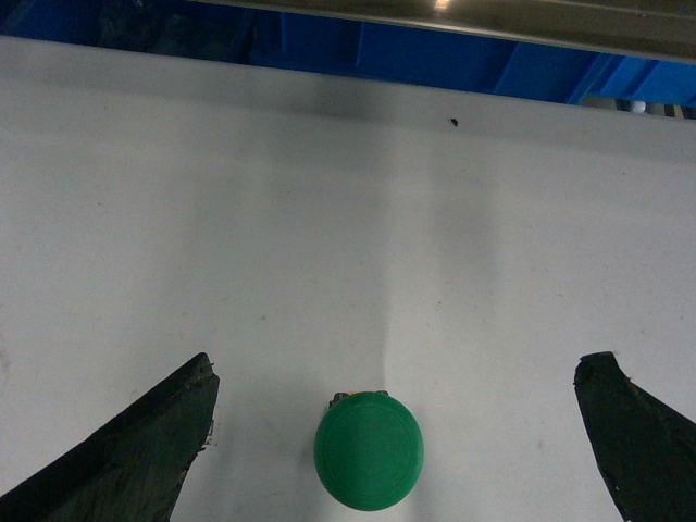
fingertip-to-green cap displacement = 0 centimeters to the left, 5 centimeters down, 2 centimeters forward.
